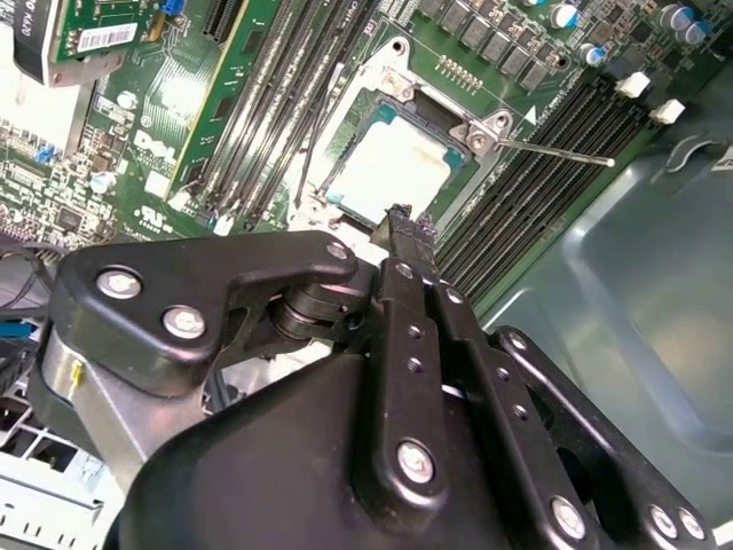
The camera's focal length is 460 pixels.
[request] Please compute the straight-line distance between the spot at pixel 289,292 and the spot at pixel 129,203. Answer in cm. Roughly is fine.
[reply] about 17 centimeters
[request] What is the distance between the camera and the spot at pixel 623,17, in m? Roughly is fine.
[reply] about 0.18 meters
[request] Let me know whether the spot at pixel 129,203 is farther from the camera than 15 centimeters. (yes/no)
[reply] yes
